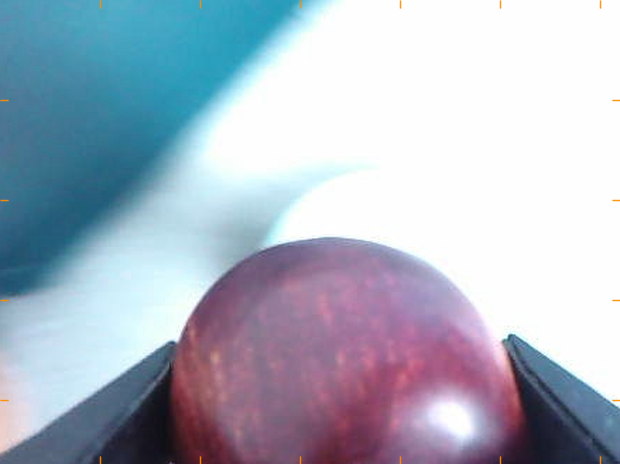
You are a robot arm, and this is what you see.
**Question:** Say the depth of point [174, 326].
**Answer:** 32.3 cm.

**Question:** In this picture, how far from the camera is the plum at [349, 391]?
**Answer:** 8.3 cm.

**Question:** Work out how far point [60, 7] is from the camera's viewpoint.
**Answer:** 34.1 cm.

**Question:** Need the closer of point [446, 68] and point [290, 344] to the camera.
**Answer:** Point [290, 344].

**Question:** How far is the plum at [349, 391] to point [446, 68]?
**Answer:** 32.4 cm.

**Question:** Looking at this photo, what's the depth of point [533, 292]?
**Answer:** 35.7 cm.

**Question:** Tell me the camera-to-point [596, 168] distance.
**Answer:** 37.9 cm.

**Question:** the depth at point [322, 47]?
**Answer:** 36.4 cm.

